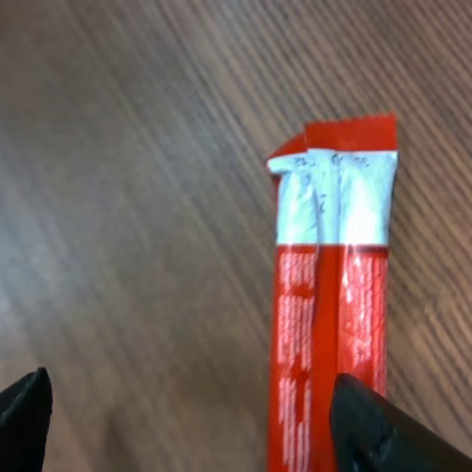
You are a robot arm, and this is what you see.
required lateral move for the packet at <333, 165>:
Right.
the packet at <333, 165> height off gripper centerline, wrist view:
Up by 4cm.
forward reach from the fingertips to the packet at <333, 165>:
4cm.
